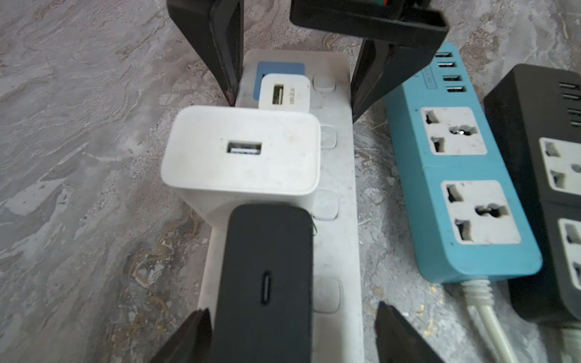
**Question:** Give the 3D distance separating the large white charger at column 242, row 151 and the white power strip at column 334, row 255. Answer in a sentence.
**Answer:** The actual distance between the large white charger at column 242, row 151 and the white power strip at column 334, row 255 is close to 0.071 m.

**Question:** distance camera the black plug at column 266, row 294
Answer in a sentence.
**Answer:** The picture puts the black plug at column 266, row 294 at a depth of 0.073 m.

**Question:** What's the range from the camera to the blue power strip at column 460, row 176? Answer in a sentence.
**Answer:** The blue power strip at column 460, row 176 lies at roughly 0.146 m from the camera.

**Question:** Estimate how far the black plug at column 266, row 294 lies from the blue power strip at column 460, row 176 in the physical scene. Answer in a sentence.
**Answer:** The direct distance between the blue power strip at column 460, row 176 and the black plug at column 266, row 294 works out to 0.132 m.

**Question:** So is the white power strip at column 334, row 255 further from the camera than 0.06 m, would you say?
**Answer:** yes

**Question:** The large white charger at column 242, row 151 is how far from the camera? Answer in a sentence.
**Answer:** From the lens, the large white charger at column 242, row 151 is about 0.086 m away.

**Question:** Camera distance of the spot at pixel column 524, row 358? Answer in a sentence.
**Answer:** From where the picture was taken, the spot at pixel column 524, row 358 is about 0.139 m away.

